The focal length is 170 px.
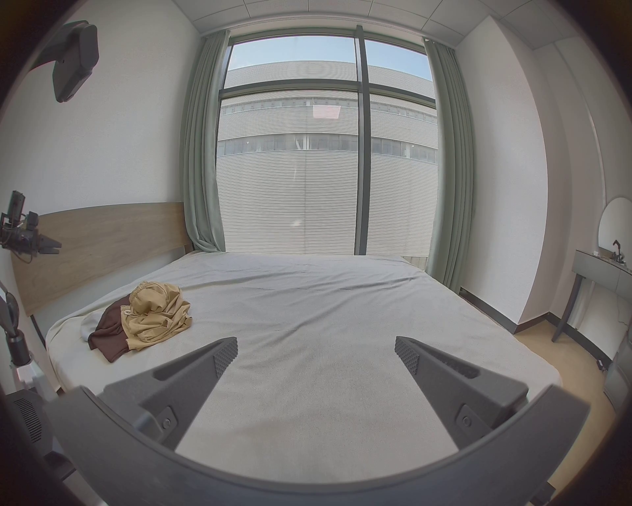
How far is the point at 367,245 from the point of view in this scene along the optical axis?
150.4 cm

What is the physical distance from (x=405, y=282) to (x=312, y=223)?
0.956 meters

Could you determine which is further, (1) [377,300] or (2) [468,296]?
(2) [468,296]

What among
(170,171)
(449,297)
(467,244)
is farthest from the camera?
(467,244)

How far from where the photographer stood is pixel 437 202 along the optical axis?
4.334ft

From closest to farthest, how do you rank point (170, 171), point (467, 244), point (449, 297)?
1. point (449, 297)
2. point (170, 171)
3. point (467, 244)

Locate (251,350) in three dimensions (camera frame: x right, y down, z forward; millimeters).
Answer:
(-185, 281, 438)

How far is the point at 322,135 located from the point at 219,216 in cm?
120.4

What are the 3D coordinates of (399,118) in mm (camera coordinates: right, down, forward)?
(792, -1280, 1255)

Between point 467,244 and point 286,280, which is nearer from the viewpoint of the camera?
point 286,280

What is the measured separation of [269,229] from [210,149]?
92.0 cm

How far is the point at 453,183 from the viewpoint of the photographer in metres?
1.219

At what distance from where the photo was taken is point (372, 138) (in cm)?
130.0

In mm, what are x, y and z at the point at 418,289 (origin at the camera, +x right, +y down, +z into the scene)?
(550, 193, 818)

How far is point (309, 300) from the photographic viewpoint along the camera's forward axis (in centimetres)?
72.3

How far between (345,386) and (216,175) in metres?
1.738

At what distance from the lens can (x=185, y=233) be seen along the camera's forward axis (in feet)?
4.357

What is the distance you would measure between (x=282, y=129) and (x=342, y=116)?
0.577 m

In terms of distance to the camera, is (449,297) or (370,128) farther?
(370,128)

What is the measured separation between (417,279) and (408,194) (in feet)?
2.824

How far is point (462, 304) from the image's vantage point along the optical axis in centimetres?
63.3

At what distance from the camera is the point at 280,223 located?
1.551 m

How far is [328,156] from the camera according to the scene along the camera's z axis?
4.683 feet
